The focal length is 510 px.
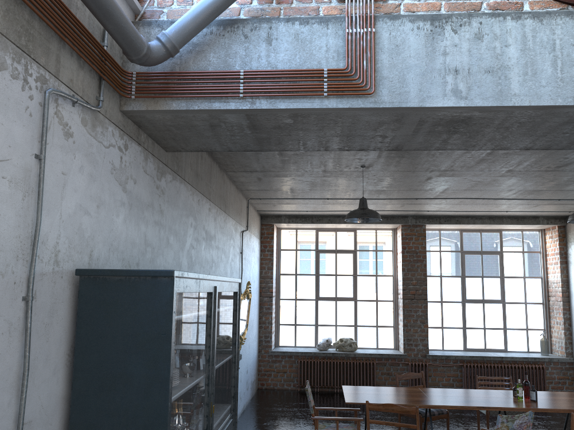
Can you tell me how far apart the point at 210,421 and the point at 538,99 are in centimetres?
324

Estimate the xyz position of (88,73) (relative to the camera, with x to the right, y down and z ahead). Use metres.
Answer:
(-1.21, -0.86, 3.08)

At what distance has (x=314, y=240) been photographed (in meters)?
12.5

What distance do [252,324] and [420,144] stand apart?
22.7 feet

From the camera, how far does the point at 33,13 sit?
2500mm

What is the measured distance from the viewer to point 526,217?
447 inches

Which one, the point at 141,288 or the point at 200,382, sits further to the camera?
the point at 200,382

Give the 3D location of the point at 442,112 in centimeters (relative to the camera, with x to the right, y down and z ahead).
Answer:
(108, -71, 352)

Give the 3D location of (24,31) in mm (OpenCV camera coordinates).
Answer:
(-1252, -879, 2427)

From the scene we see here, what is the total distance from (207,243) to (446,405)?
3.41 metres

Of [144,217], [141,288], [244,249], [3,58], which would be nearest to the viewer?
[3,58]

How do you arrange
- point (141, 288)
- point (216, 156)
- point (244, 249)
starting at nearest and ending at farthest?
1. point (141, 288)
2. point (216, 156)
3. point (244, 249)

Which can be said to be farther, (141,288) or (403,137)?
(403,137)

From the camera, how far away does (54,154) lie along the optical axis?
106 inches

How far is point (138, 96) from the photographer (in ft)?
11.6

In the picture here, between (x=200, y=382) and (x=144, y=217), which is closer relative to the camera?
(x=200, y=382)

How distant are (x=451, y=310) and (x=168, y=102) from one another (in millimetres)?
10160

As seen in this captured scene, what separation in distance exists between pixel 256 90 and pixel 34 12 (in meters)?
1.43

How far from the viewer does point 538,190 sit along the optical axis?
27.9ft

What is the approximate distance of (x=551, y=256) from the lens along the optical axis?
1166cm

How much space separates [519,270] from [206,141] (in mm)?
10110

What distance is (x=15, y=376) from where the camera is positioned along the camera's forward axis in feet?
7.74

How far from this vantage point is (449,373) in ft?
36.3
